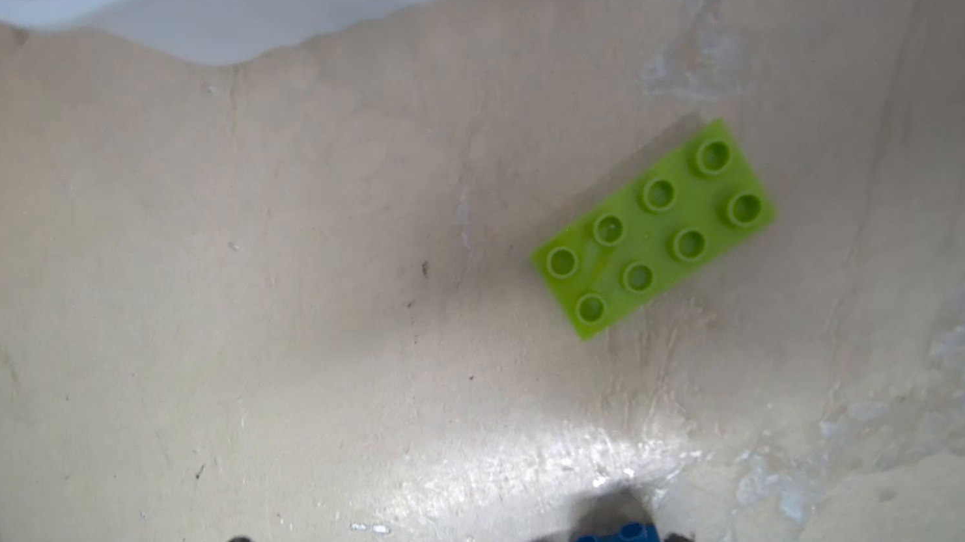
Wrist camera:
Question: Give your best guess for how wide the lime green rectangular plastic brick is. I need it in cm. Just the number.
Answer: 3.1

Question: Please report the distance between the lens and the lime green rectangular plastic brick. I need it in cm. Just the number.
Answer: 12.9

